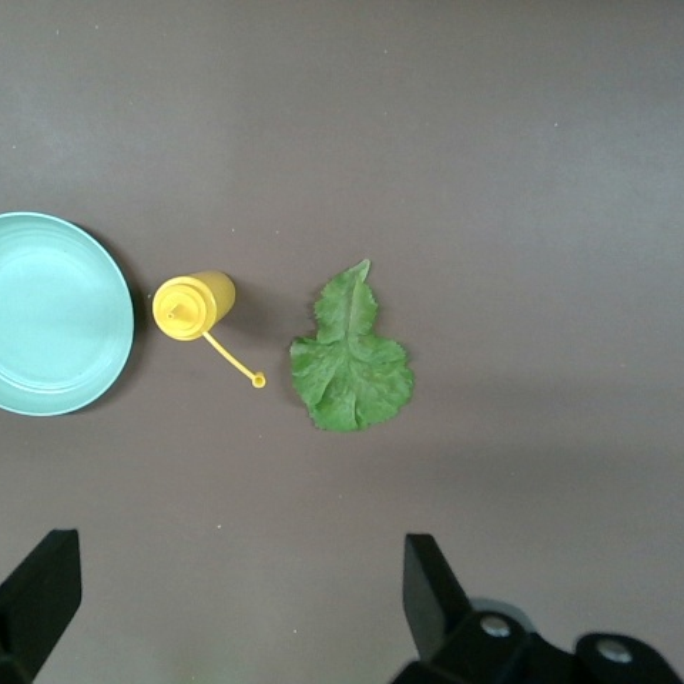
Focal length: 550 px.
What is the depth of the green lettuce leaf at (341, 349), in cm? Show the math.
Physical span ~ 13.9 cm
Opposite edges: (320, 296), (371, 423)
Span in pixels = sqrt((371 - 320)**2 + (423 - 296)**2) = 137 px
Depth = focal length * physical span / span in pixels = 550 * 13.9 / 137 = 55.8 cm
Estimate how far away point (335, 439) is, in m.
0.570
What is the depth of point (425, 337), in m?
0.547
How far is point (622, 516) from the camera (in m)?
0.576
